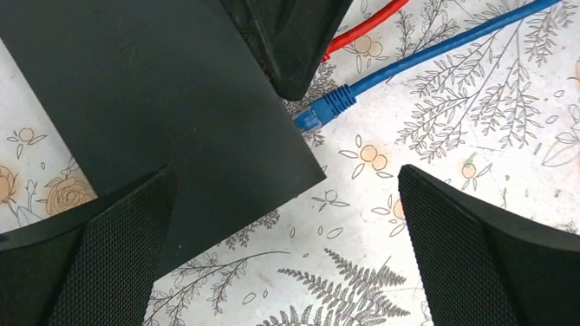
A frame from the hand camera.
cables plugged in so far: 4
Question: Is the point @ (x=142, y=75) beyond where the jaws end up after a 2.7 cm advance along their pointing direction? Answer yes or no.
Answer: Yes

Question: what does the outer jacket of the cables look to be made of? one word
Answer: Plastic

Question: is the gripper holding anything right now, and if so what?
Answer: No, nothing between the fingers

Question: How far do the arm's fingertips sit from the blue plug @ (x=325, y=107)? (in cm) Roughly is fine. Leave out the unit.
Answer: 5

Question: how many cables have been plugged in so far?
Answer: 4 cables

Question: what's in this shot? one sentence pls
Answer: A flat black box, a black plastic part and red and blue cables lie on a white surface printed with plants and flowers, with two dark gripper fingers at the bottom edges.

